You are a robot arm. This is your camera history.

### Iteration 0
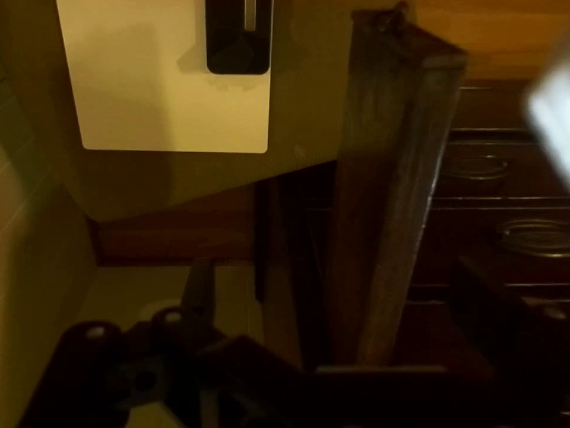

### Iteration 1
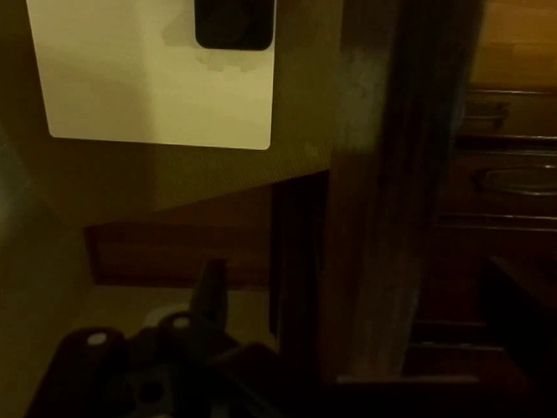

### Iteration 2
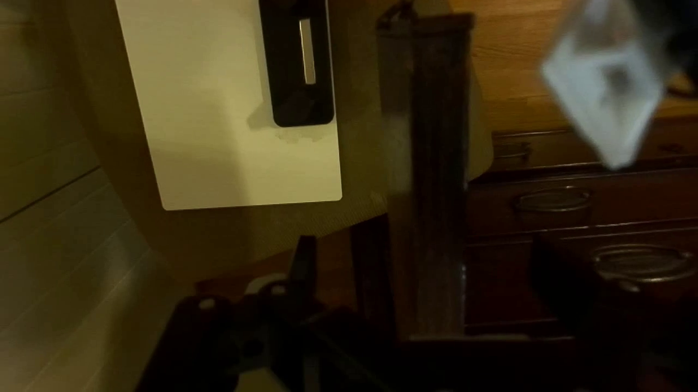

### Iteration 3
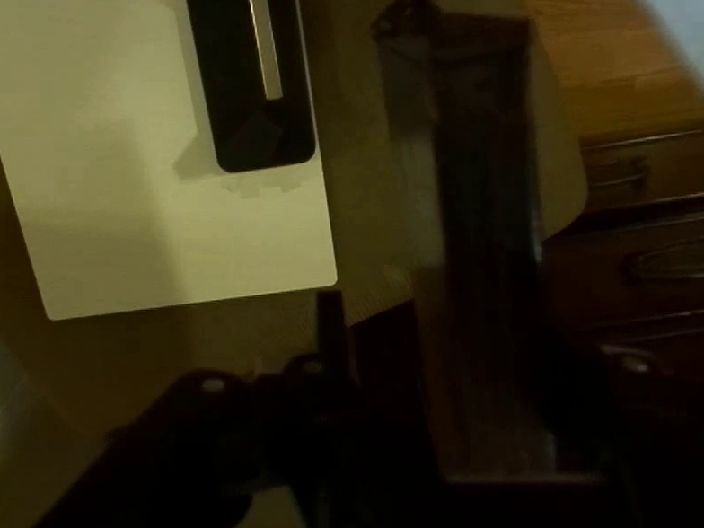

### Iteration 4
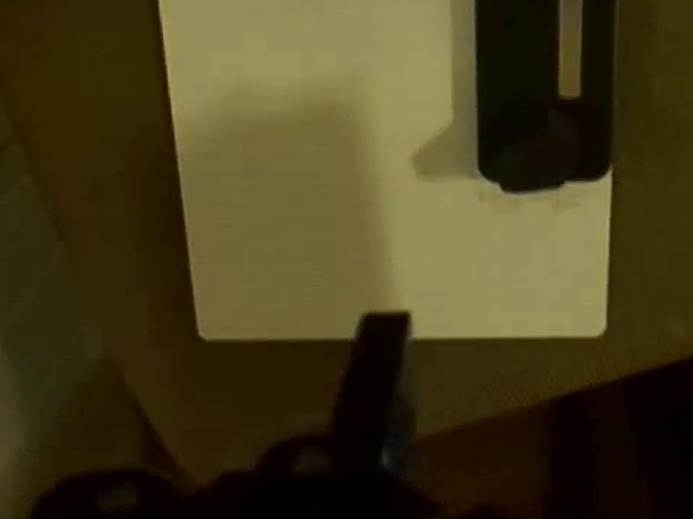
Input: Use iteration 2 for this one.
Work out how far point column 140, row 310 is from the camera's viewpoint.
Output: roughly 30.2 inches
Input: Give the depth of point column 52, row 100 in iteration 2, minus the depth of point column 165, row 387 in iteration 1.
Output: 18.3 inches
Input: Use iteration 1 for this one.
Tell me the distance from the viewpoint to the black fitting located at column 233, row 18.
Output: roughly 13.3 inches
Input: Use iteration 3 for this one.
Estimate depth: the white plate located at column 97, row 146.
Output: roughly 15.7 inches
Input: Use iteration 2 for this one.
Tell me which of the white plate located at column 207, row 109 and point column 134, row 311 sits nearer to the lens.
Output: the white plate located at column 207, row 109
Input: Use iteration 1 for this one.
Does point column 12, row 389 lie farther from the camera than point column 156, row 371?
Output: yes
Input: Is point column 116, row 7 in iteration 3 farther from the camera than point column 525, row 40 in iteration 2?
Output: no
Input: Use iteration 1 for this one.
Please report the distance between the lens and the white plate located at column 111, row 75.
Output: roughly 15.6 inches
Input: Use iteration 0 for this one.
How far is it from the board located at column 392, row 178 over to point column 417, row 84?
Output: roughly 1.6 inches
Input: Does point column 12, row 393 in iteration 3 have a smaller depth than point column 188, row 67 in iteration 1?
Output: no
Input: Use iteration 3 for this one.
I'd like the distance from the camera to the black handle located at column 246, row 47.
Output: roughly 14.5 inches
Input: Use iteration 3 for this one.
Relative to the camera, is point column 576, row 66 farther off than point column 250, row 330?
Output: yes
